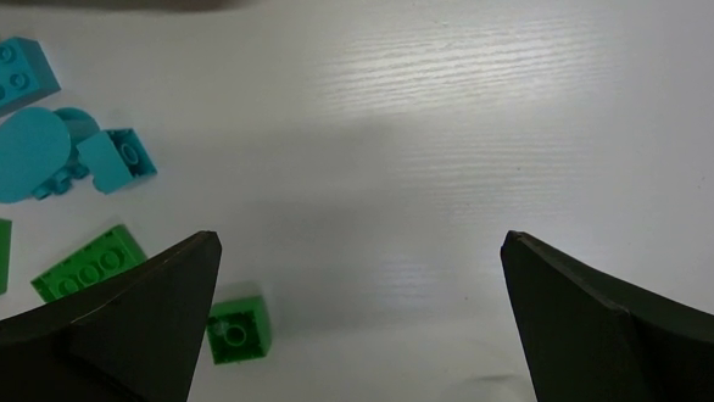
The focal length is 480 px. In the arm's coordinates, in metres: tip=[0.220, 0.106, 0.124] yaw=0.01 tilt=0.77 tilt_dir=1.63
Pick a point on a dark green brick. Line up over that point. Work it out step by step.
Dark green brick: pixel (113, 251)
Going straight down, the gripper lands at: (373, 187)
Gap right in the image ≈ -0.156 m
Gap up in the image ≈ -0.037 m
Image right, in the arm's axes = (cos(yaw), sin(yaw)) = (cos(0.01), sin(0.01)) = (1.000, 0.010)
Image up, in the arm's axes = (-sin(yaw), cos(yaw)) = (-0.010, 1.000)
Move = gap right × image right + gap up × image up = -0.156 × (1.000, 0.010) + (-0.037) × (-0.010, 1.000) = (-0.156, -0.039) m
Goal = tip + move = (0.220, 0.106) + (-0.156, -0.039) = (0.064, 0.067) m
Length of the move = √((-0.156)² + (-0.039)²) = 0.161 m
Already lined up (within 0.02 m)? 0.161 ≥ 0.02, so no
